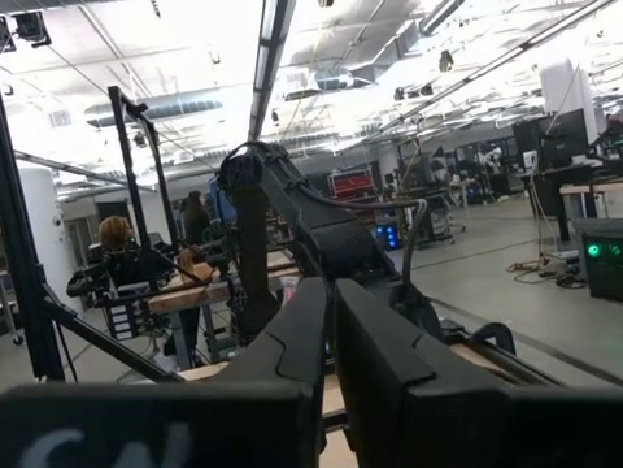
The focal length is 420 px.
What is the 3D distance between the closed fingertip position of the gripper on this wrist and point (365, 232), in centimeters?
32.2

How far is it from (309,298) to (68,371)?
3.109 feet

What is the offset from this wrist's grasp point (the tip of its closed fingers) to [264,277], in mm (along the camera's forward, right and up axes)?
(575, -84, -53)

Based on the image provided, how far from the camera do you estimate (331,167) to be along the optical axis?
543.2cm

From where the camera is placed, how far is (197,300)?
1970 mm

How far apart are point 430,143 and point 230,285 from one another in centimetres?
414.4

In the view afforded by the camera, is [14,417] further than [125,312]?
No

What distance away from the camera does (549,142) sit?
3.624 meters

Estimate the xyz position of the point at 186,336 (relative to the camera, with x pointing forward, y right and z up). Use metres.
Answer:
(2.152, -0.652, -0.528)

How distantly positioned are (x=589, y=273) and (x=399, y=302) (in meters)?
3.301

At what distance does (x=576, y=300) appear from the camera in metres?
3.047

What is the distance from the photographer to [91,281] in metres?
2.243

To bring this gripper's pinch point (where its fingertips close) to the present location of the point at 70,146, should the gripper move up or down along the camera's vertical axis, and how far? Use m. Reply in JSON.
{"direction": "up", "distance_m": 1.041}

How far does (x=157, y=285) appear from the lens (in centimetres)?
221.1

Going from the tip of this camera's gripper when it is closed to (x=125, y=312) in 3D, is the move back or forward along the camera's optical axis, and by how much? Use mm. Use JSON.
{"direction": "forward", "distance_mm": 1948}

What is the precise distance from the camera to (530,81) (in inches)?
200.23

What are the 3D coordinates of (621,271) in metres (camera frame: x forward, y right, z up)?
(2.810, 2.013, -0.241)

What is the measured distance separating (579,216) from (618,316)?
39.41 inches

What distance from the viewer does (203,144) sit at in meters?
5.121

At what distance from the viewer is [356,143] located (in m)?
5.391

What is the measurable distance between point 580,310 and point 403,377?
3381 mm

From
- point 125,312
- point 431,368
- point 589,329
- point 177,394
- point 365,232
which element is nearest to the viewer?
point 177,394

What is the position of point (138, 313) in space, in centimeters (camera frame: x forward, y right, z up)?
(206.6, -87.1, -40.0)

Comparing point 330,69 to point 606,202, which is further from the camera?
point 330,69

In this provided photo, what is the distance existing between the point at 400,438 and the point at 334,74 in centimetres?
543.7

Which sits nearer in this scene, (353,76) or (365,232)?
(365,232)

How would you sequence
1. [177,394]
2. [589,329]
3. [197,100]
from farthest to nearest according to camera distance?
[197,100]
[589,329]
[177,394]
